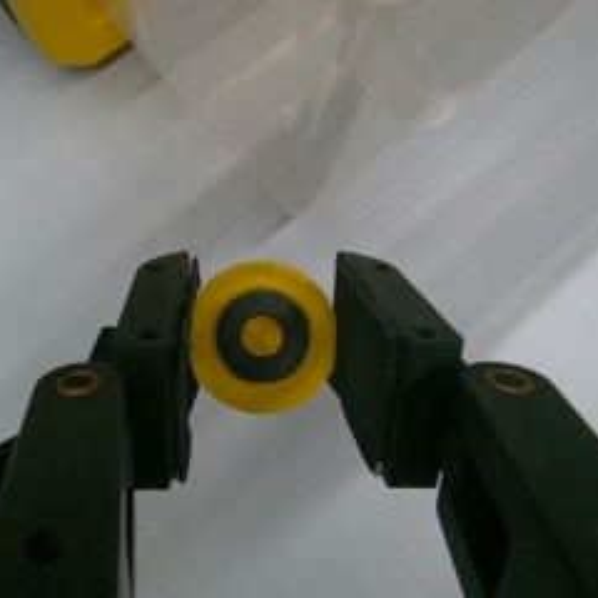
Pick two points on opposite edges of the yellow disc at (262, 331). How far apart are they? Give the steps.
Actual size ≈ 2.6 cm
Endpoints: (262, 262), (262, 412)
Size in the image = 412 − 262 = 150 px
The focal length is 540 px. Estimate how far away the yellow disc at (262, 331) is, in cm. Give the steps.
Distance = focal length × actual size / size in the image = 540 × 2.6 / 150 = 9.4 cm
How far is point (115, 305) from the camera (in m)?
0.162
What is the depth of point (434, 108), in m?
0.074
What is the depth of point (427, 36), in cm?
6.8
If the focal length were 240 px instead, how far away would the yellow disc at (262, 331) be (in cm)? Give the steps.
Distance = focal length × actual size / size in the image = 240 × 2.6 / 150 = 4.2 cm
